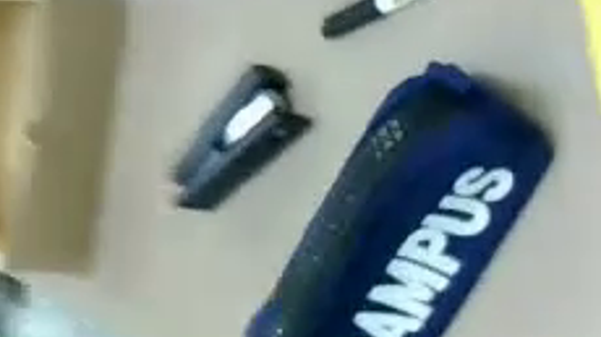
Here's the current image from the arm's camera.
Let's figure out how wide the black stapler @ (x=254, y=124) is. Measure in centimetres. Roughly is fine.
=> Somewhere near 5 centimetres.
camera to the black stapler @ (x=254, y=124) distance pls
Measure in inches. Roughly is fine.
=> I'd estimate 25 inches.
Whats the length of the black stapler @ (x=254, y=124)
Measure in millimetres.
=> Somewhere around 116 millimetres.
